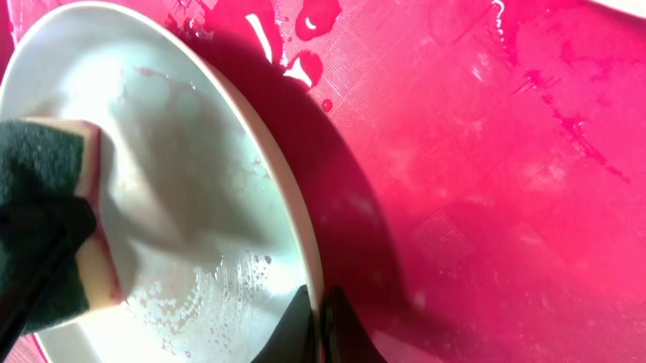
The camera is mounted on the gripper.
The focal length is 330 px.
the sponge offset left or right = 0.110m to the left
